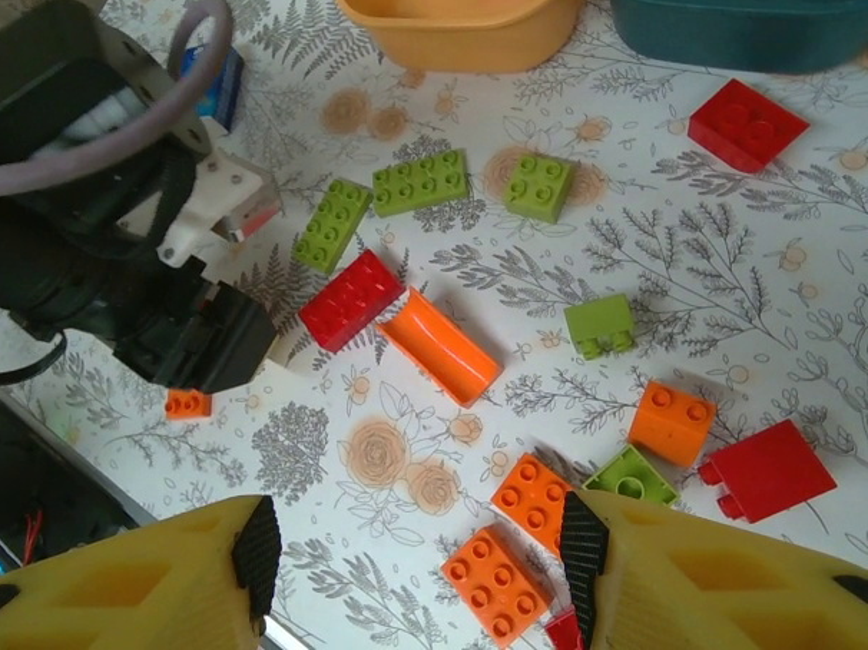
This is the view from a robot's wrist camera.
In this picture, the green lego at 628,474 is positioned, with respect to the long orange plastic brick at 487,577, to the right.
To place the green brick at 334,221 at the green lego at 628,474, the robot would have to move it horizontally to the right in the image.
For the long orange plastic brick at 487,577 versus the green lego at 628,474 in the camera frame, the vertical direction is down.
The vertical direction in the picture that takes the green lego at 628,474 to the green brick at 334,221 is up.
